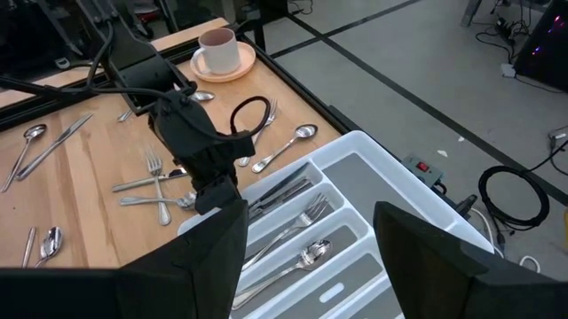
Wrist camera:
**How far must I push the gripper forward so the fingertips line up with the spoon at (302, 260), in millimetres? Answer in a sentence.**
The along-axis distance from the fingertips to the spoon at (302, 260) works out to 268 millimetres.

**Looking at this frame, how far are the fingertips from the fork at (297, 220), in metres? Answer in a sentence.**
The distance from the fingertips to the fork at (297, 220) is 0.40 metres.

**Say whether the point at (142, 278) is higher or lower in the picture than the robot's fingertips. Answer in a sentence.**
In the picture, the point at (142, 278) appears lower than the robot's fingertips.

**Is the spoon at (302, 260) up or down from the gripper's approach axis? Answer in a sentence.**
For pointing at the spoon at (302, 260), the required vertical shift in the gripper's frame is down.

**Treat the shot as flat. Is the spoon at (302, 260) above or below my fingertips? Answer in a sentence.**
The spoon at (302, 260) appears below the fingertips in the shot.

